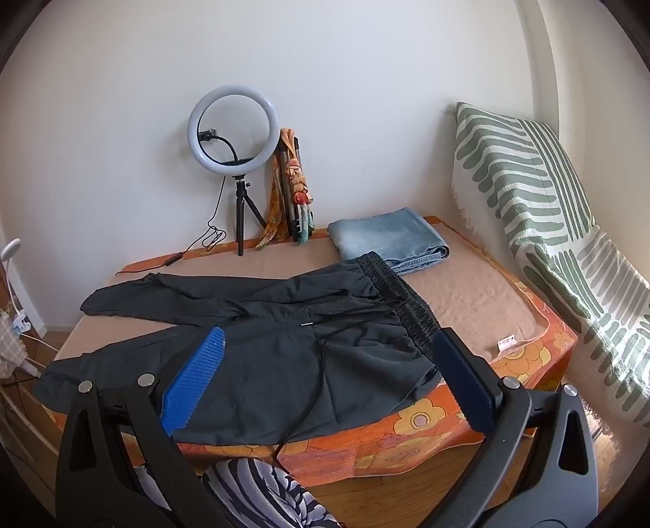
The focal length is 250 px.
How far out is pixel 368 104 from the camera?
641 millimetres

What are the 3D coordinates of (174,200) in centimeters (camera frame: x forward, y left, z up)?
(68.5, 48.7, 18.3)

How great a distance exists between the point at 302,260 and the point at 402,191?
41.6 centimetres

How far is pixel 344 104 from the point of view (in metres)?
0.632

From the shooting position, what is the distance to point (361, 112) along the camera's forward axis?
652 millimetres

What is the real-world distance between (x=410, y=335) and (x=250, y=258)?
47.4cm

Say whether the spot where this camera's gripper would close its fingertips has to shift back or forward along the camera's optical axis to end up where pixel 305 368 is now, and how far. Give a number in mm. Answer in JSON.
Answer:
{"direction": "forward", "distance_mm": 218}

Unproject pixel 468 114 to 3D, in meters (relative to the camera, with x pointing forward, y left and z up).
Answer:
(0.602, -0.446, 0.449)

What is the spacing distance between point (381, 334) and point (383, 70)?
718mm

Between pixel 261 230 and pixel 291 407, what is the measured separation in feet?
1.927

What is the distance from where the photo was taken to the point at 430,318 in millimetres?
374

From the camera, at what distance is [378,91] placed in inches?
24.52

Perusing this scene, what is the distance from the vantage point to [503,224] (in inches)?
22.78

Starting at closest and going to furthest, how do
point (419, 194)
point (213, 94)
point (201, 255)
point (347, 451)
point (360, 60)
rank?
point (347, 451), point (213, 94), point (360, 60), point (201, 255), point (419, 194)

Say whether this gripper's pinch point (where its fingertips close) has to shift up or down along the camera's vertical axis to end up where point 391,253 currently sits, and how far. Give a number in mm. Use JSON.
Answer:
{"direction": "up", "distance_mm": 46}

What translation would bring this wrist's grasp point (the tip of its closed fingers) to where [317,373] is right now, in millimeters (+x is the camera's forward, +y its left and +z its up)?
(211, 14, -134)

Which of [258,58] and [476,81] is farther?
[476,81]

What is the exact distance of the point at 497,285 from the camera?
477mm

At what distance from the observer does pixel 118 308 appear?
493 millimetres

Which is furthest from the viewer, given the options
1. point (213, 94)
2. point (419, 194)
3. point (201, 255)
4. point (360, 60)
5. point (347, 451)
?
point (419, 194)

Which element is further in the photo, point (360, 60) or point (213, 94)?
point (360, 60)

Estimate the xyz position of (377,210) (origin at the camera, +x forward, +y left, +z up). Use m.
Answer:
(0.815, -0.169, 0.156)

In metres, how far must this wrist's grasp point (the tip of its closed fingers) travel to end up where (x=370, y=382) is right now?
0.239

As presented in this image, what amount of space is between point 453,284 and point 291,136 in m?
0.536

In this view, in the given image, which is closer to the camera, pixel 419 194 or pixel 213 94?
pixel 213 94

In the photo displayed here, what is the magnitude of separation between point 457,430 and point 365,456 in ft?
0.488

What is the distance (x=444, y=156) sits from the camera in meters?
0.751
